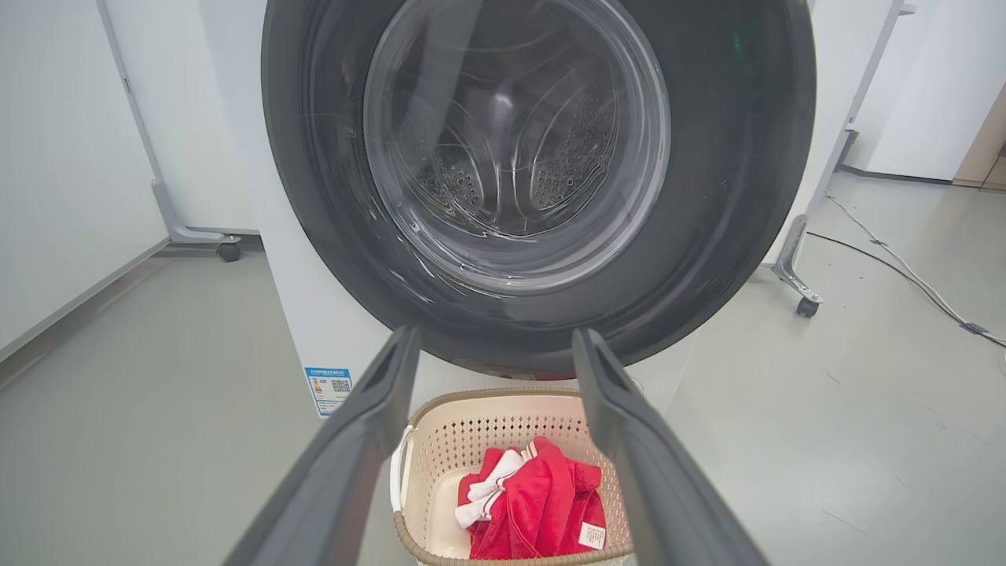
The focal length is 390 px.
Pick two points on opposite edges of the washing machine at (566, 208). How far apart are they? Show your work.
Physical size ≈ 52.3 cm
Edge pixels: (257, 208), (789, 208)
Apparent size = 789 − 257 = 532 px
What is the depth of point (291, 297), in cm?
49.9
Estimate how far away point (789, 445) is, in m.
0.634
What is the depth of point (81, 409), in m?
0.619
